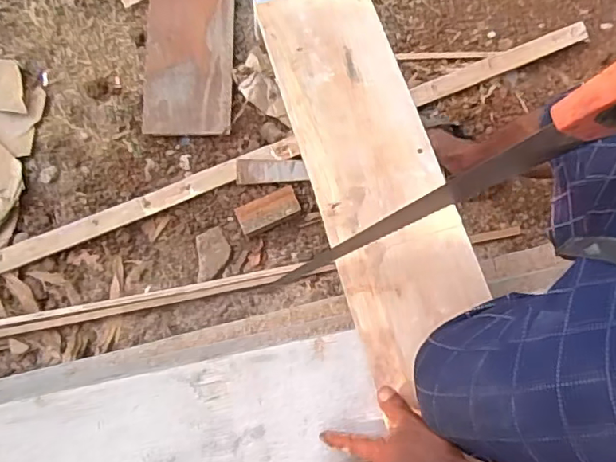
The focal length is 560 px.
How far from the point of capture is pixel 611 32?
49.03 inches

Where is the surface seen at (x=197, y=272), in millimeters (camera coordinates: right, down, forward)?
(-222, 83, 1151)

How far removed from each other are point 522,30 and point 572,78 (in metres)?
0.16

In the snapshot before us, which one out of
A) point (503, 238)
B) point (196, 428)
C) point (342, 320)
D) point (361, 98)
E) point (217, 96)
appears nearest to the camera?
point (196, 428)

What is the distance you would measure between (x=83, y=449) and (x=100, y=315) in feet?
1.63

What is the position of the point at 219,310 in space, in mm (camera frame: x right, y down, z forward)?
(-171, 154, 1106)

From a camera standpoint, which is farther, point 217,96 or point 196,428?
point 217,96

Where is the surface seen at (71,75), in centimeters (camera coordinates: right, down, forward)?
(-53.1, -35.1, 130.3)

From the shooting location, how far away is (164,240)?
3.907ft

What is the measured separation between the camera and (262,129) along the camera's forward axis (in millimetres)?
1223

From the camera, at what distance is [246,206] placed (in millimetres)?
1125

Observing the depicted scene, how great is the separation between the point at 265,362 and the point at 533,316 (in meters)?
0.31

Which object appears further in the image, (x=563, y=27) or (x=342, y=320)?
(x=563, y=27)

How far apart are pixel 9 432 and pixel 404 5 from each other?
3.700 ft

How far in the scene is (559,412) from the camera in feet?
1.37

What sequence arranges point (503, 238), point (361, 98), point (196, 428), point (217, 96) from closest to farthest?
point (196, 428) → point (361, 98) → point (503, 238) → point (217, 96)

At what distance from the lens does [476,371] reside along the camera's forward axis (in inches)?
18.66

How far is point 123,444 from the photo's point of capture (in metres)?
0.65

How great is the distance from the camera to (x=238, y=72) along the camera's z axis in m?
1.25

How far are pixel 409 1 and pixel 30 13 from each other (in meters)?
0.88

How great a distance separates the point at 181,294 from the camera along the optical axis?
1.11m

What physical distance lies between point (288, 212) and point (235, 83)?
1.092 feet
